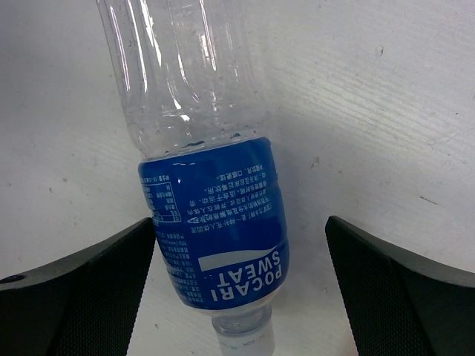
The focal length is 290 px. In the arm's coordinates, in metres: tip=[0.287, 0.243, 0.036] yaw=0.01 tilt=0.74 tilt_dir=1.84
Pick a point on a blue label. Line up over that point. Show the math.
Blue label: pixel (215, 199)
Where the gripper would land: (240, 217)
Gap right in the picture ≈ -0.003 m
Gap up in the picture ≈ 0.017 m
Picture right, in the arm's axes = (cos(yaw), sin(yaw)) = (cos(0.01), sin(0.01)) = (1.000, 0.010)
Picture up, in the arm's axes = (-sin(yaw), cos(yaw)) = (-0.010, 1.000)
Move = gap right * picture right + gap up * picture up = -0.003 * (1.000, 0.010) + 0.017 * (-0.010, 1.000) = (-0.003, 0.017) m
New position = tip + move = (0.287, 0.243) + (-0.003, 0.017) = (0.284, 0.260) m
Length of the move = sqrt((-0.003)^2 + 0.017^2) = 0.017 m
Lined up before moving (within 0.02 m)? 0.017 < 0.02, so yes
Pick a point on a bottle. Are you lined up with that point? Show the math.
Bottle: pixel (194, 107)
Where the gripper would land: (240, 217)
Gap right in the picture ≈ -0.035 m
Gap up in the picture ≈ 0.058 m
Picture right, in the arm's axes = (cos(yaw), sin(yaw)) = (cos(0.01), sin(0.01)) = (1.000, 0.010)
Picture up, in the arm's axes = (-sin(yaw), cos(yaw)) = (-0.010, 1.000)
Move = gap right * picture right + gap up * picture up = -0.035 * (1.000, 0.010) + 0.058 * (-0.010, 1.000) = (-0.036, 0.058) m
New position = tip + move = (0.287, 0.243) + (-0.036, 0.058) = (0.251, 0.301) m
Length of the move = sqrt((-0.036)^2 + 0.058^2) = 0.068 m
Lined up (within 0.02 m)? 0.068 >= 0.02, so no
